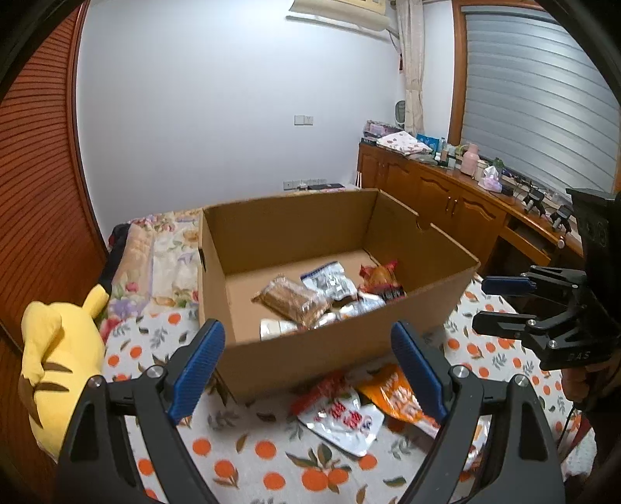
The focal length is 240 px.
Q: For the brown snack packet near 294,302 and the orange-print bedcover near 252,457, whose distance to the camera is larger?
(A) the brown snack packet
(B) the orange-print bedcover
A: A
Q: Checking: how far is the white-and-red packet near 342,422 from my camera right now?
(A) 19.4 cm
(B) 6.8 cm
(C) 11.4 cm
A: A
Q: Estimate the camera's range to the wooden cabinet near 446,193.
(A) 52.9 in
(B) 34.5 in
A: A
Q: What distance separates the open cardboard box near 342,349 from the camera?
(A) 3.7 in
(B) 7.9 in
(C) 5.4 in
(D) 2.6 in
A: B
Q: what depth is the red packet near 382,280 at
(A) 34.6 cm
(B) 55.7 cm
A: A
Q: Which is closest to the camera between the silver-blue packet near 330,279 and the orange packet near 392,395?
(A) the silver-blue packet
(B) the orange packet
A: B
